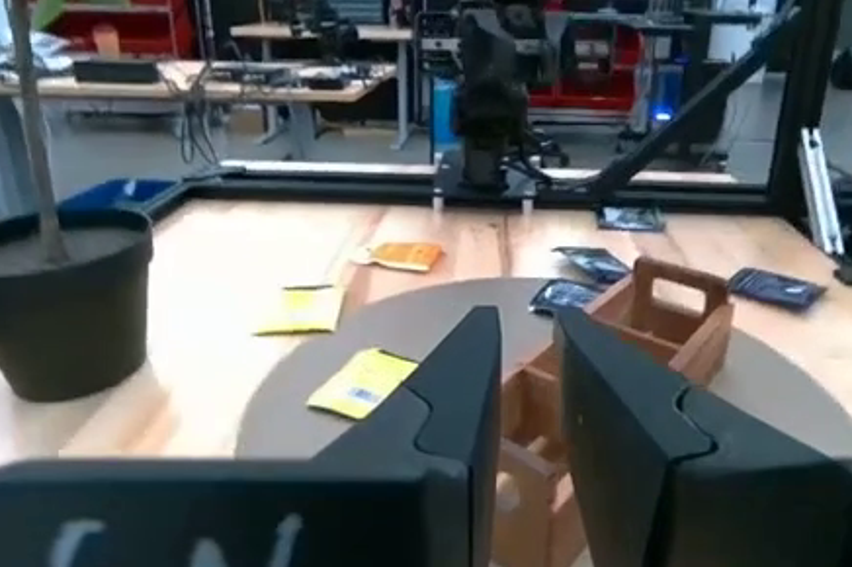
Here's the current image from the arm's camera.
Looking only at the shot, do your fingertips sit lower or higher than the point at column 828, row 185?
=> Lower.
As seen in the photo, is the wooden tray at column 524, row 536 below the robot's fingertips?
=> Yes.
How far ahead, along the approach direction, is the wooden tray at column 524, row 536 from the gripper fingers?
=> 11.7 cm.
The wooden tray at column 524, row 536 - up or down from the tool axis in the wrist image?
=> Down.
